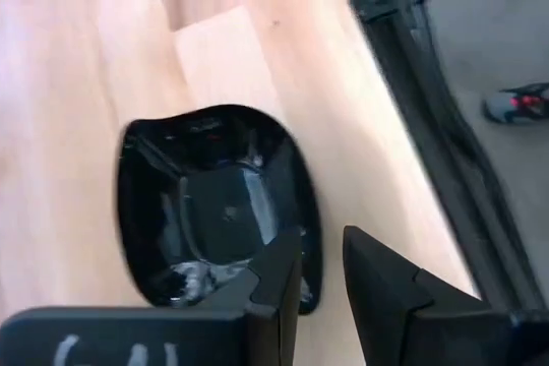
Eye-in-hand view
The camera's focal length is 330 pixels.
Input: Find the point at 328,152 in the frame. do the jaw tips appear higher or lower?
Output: Lower.
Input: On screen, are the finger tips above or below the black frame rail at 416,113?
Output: Below.
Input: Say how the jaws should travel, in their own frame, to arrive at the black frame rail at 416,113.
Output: Right by 1.9 in, up by 1.3 in and forward by 2.6 in.
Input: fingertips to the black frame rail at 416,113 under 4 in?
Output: Yes.
